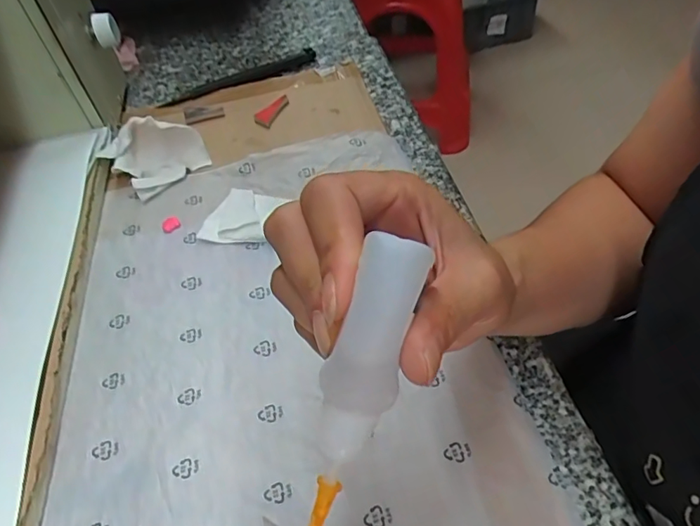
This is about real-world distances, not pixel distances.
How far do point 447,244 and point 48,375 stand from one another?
0.221 meters

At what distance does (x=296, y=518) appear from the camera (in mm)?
227

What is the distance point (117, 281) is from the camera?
0.329 meters

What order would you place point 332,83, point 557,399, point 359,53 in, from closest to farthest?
point 557,399 < point 332,83 < point 359,53

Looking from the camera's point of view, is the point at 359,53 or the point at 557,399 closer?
the point at 557,399

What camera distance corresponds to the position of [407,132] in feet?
1.374

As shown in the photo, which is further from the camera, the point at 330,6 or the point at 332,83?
the point at 330,6

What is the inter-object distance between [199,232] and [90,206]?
0.082 metres

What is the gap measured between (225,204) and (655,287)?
0.264 m

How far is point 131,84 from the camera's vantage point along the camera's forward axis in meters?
0.509

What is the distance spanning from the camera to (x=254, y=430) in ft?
0.836

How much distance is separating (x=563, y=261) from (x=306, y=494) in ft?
0.531

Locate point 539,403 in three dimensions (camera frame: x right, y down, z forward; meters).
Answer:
(0.095, 0.071, 0.261)

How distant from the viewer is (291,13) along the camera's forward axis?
1.960 ft

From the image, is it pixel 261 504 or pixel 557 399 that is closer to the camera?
pixel 261 504

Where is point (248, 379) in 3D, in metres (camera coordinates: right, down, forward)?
(-0.053, 0.061, 0.274)

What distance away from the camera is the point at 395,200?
0.168 metres

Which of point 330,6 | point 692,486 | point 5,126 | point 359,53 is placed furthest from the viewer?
point 330,6

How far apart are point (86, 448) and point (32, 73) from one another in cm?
27.8

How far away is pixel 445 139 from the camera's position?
158.5 centimetres

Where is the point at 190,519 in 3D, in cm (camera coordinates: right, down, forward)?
(-7.1, 11.3, 23.0)

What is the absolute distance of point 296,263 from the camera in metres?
0.160

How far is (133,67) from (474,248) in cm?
49.3
